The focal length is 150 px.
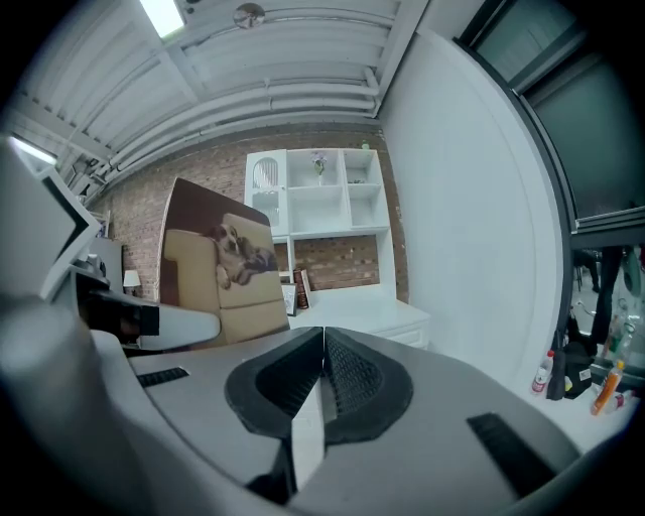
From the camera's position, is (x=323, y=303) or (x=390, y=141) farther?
(x=390, y=141)

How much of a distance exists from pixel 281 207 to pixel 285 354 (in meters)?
1.019

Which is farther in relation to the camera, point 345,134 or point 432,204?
point 345,134

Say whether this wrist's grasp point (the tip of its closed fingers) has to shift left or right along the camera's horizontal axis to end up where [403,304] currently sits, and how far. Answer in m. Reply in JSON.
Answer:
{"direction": "right", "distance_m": 0.523}

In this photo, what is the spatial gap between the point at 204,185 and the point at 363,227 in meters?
1.623

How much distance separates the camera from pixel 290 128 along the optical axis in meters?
1.350

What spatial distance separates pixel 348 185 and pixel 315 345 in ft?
3.579

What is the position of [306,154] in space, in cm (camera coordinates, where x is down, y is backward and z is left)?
(-77.0, -105.3, 12.8)

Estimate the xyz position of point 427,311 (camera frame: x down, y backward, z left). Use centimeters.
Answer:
(47.6, -107.4, -86.2)

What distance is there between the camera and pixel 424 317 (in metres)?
0.668

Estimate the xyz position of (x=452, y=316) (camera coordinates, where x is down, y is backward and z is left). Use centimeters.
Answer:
(42.8, -81.8, -87.9)

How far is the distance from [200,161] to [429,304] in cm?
268.0

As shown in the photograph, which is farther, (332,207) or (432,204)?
(332,207)

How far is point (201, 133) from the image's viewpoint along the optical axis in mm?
1140

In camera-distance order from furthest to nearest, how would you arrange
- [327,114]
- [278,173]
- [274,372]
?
[327,114], [278,173], [274,372]

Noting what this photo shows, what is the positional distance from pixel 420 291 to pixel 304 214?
3.933 feet

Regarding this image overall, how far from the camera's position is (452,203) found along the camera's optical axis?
30.57 inches

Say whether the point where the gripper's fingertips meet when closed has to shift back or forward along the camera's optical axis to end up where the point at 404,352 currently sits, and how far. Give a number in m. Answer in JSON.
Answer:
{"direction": "back", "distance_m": 0.040}

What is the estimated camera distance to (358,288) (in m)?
1.246

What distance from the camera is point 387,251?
1.088m

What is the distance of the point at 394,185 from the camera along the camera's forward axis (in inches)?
54.25

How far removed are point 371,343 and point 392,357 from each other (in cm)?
1.6

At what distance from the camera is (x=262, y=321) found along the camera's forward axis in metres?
0.172

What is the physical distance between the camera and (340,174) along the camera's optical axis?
1.050 metres

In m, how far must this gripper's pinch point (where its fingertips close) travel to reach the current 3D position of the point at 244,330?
0.099

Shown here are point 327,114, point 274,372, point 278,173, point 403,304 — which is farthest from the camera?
point 327,114

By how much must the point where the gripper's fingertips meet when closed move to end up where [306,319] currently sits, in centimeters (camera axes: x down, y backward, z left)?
(32.0, -71.7, 8.7)
